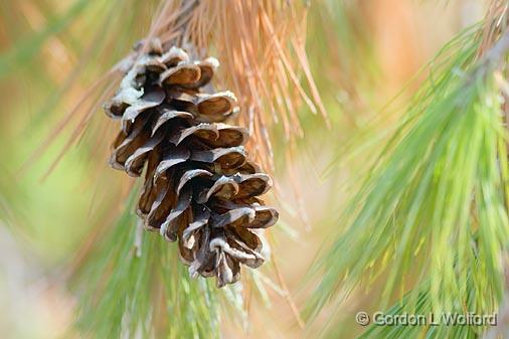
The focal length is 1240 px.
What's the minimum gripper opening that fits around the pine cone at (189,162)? About 5.3 centimeters.
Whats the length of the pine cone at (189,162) It measures roughly 11.5 centimeters.
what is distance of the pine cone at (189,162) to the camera The pine cone at (189,162) sits about 56.3 centimeters away.
